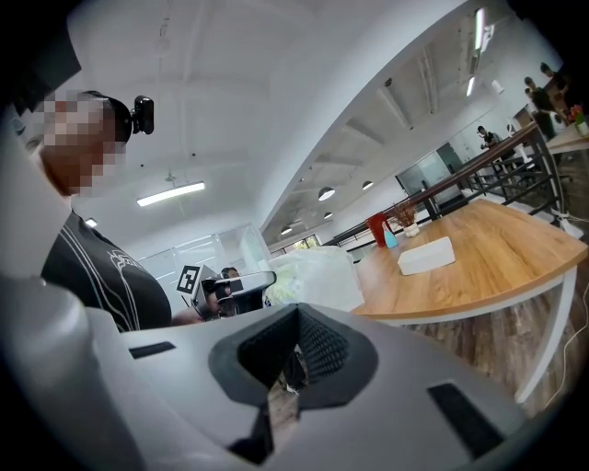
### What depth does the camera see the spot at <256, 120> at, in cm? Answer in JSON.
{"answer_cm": 228.7}

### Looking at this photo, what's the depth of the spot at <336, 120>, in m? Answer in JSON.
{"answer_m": 1.298}

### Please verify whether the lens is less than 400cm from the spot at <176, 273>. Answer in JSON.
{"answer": true}

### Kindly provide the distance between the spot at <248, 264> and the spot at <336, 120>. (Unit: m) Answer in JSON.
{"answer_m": 3.315}

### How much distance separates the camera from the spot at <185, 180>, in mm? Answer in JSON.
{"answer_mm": 2539}

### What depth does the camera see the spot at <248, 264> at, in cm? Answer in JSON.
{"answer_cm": 330.7}

